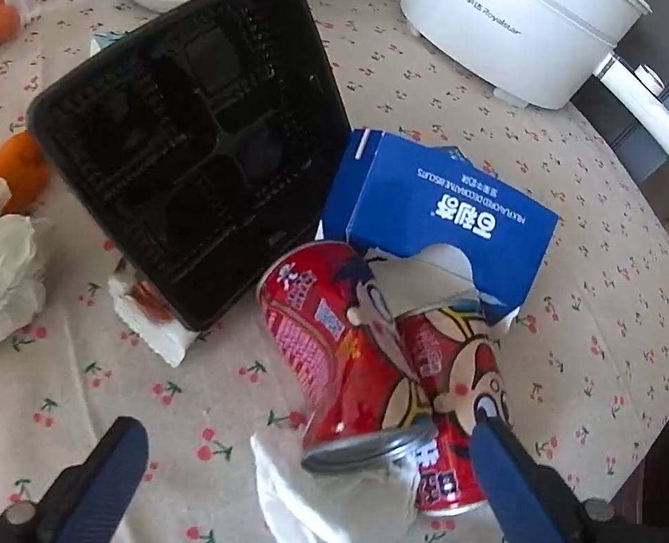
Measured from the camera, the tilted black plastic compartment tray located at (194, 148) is 0.15 m away.
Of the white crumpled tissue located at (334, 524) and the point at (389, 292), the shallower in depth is the white crumpled tissue located at (334, 524).
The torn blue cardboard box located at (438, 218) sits 0.18 m from the camera.
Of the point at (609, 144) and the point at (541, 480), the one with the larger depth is the point at (609, 144).
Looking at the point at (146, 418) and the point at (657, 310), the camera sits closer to the point at (146, 418).
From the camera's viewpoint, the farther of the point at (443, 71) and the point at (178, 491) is the point at (443, 71).
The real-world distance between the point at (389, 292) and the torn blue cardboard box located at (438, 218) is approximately 0.04 m.
